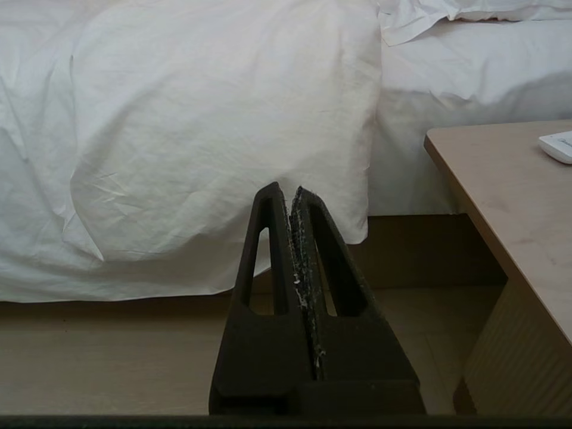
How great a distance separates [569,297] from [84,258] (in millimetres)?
622

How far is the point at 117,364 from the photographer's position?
0.791 m

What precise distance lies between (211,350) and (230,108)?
0.549 metres

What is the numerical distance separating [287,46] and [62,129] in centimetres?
34.9

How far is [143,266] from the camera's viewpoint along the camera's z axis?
61.8 cm

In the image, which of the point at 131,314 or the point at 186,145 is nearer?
the point at 186,145

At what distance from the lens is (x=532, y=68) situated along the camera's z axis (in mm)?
538

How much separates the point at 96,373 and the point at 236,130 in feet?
2.084

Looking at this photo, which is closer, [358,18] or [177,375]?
[358,18]

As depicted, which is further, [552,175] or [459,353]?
[459,353]

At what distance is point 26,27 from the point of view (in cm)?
66.2

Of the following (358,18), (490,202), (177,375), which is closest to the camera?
(490,202)

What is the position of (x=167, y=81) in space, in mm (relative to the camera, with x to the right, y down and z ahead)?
(-141, -157, 450)

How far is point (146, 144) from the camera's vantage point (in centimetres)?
45.5

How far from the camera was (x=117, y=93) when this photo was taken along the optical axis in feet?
1.491

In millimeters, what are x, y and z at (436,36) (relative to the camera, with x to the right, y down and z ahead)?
(221, -263, 586)

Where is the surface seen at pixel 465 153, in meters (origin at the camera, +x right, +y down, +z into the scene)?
(0.215, -0.074, 0.479)

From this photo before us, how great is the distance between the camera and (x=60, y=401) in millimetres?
743

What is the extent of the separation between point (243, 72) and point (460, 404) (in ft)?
2.302

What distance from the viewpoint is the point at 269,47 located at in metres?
0.464

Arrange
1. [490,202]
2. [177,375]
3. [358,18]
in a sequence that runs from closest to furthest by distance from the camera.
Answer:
[490,202]
[358,18]
[177,375]

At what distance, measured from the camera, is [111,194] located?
0.476 meters

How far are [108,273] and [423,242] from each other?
625 millimetres
